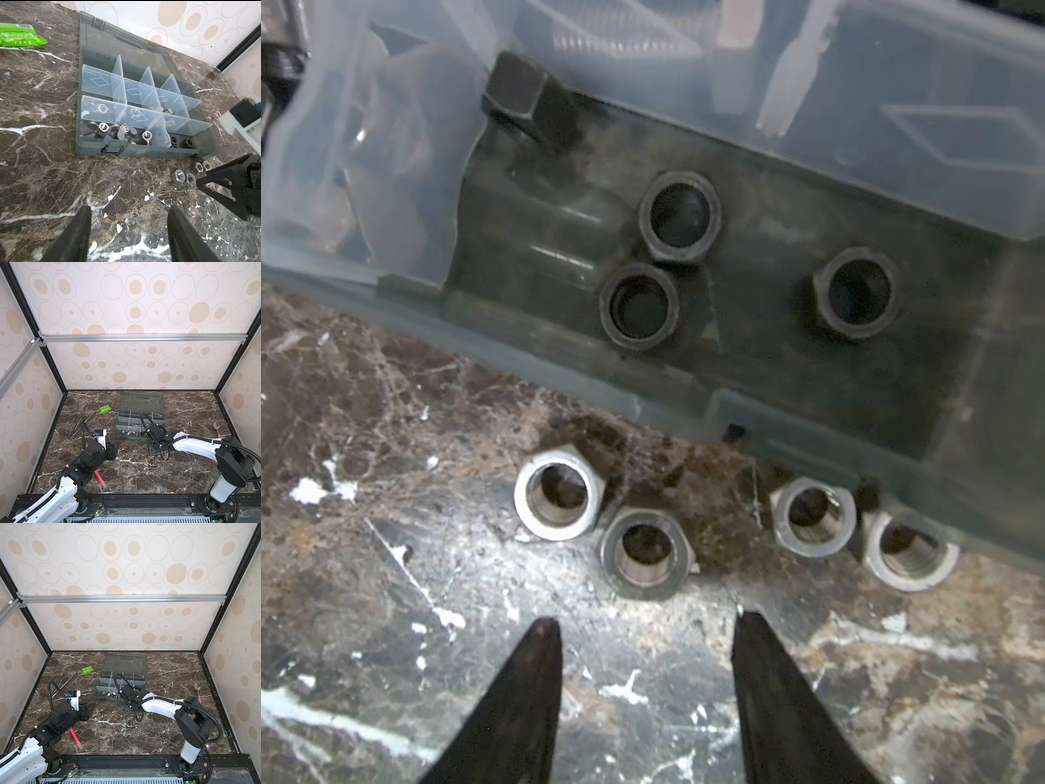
Q: Could you estimate how far the dark grey organiser box at (1039, 435) is from the fingertips of the gripper? Report lengths in centimeters. Format: JSON
A: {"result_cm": 9.2}
